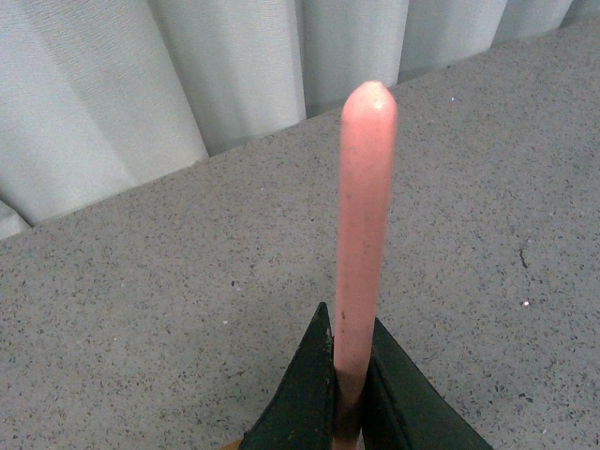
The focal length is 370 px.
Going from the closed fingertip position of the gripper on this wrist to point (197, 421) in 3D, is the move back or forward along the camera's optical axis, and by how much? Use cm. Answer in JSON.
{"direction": "forward", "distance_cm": 12.8}

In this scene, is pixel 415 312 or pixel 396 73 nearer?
pixel 415 312

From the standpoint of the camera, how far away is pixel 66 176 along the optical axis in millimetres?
318

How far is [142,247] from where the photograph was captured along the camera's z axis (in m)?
0.301

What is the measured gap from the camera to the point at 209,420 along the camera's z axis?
0.228 metres

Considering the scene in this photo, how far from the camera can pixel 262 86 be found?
1.127 ft

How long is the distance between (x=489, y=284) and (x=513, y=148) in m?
0.144

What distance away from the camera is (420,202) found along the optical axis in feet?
1.011

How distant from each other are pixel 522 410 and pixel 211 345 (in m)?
0.198

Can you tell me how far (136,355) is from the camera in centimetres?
25.4

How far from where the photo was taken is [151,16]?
26.3cm

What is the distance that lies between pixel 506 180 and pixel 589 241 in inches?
2.97

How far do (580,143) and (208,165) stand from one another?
1.109 feet

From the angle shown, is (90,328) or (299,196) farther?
(299,196)

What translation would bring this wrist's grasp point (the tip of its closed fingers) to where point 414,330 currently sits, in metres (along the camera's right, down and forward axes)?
(0.069, 0.045, 0.150)

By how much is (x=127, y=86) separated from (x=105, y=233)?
12.1 cm

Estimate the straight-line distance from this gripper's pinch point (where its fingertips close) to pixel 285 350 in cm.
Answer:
16.0

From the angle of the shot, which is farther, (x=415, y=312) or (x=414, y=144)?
(x=414, y=144)

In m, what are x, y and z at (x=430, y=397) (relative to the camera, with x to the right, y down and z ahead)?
(0.023, 0.030, 0.066)

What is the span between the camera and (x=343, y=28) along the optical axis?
1.194 ft

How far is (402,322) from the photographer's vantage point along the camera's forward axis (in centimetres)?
25.4

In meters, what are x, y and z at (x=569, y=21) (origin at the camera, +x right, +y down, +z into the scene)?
(0.339, -0.263, 0.466)

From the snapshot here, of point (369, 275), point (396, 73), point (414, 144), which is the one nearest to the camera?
point (369, 275)

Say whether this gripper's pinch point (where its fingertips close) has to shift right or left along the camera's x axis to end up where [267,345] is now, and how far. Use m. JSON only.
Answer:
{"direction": "left", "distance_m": 0.030}

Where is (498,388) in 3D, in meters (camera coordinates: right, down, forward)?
(0.122, 0.098, 0.227)

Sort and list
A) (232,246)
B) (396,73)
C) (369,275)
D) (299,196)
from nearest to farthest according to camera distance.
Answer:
(369,275) → (232,246) → (299,196) → (396,73)

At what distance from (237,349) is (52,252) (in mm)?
181
